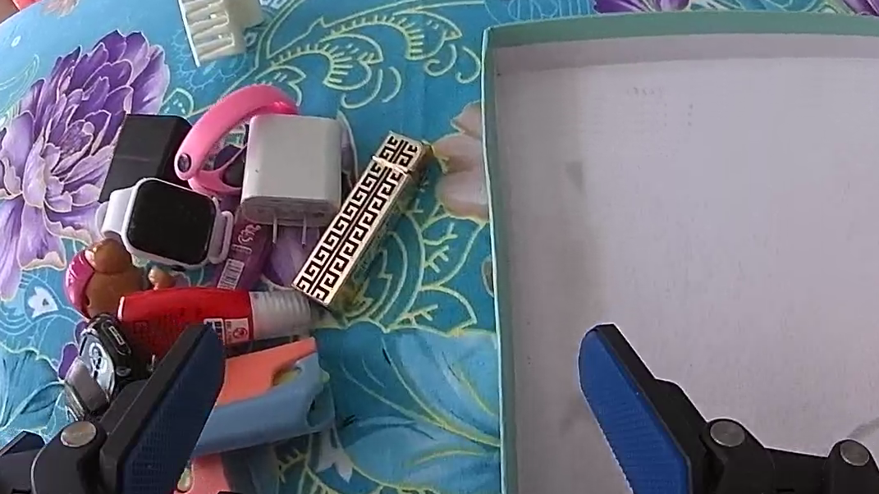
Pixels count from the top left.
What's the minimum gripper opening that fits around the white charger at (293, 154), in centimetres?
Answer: 4.1
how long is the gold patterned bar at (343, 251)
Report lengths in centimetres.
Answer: 7.9
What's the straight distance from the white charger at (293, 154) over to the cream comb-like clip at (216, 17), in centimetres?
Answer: 10.7
